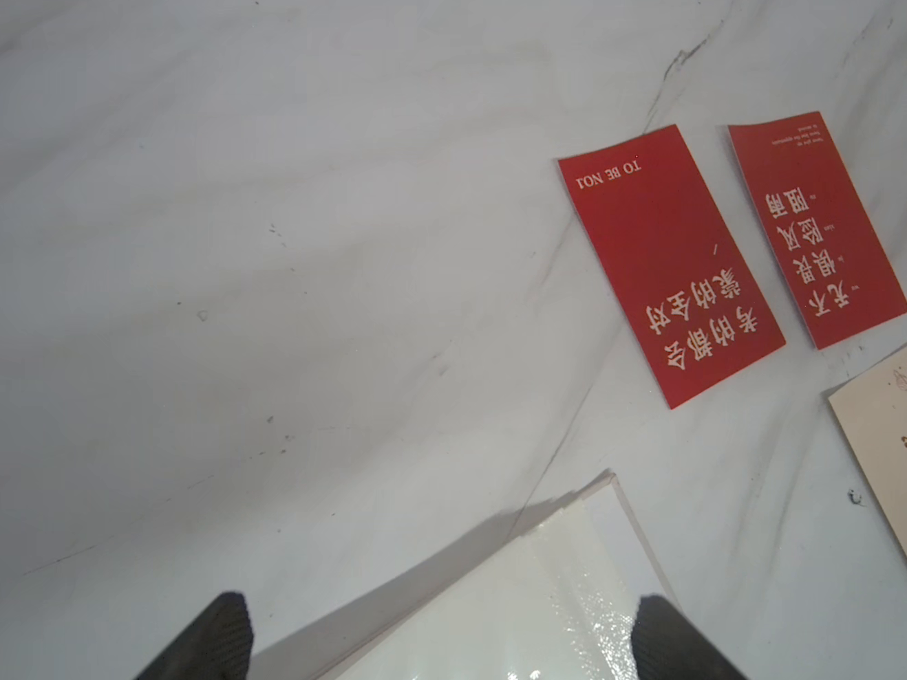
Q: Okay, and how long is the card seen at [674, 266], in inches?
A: 5.6 in
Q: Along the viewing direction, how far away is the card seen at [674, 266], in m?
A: 0.267 m
